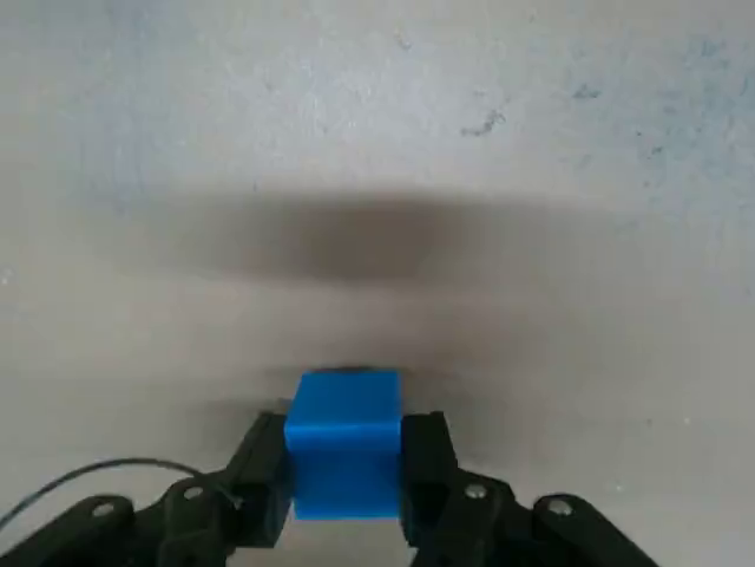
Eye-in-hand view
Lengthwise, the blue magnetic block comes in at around 4.7cm.
